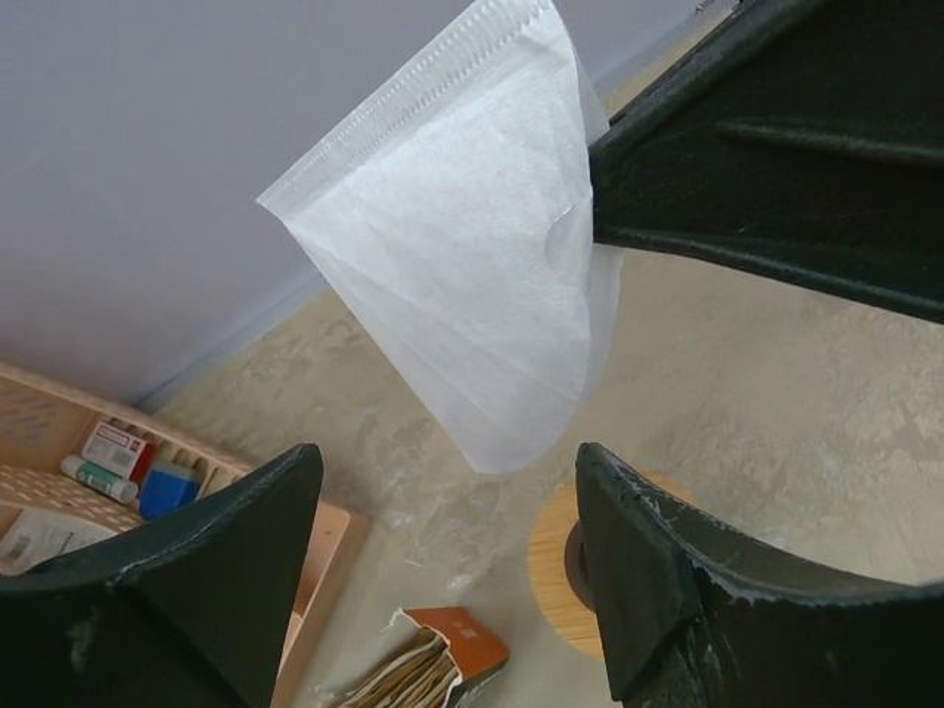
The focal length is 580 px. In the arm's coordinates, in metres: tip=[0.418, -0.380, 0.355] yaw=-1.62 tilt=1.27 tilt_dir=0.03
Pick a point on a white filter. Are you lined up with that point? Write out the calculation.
White filter: at (440, 207)
Where the gripper would land if lowered straight down: (542, 541)
Offset right in the image ≈ 0.010 m, ignoring height (the point only appears left of the landing spot because of the viewpoint)
Offset up in the image ≈ 0.042 m
Image right, in the arm's axes = (cos(yaw), sin(yaw)) = (cos(-1.62), sin(-1.62)) = (-0.049, -0.999)
Image up, in the arm's axes = (-sin(yaw), cos(yaw)) = (0.999, -0.049)
Move = offset right × image right + offset up × image up = 0.010 × (-0.049, -0.999) + 0.042 × (0.999, -0.049) = (0.041, -0.012) m
Goal = tip + move = (0.418, -0.380) + (0.041, -0.012) = (0.459, -0.392) m
Length of the move = √(0.041² + (-0.012)²) = 0.043 m
Lined up (within 0.02 m)? 0.043 ≥ 0.02, so no
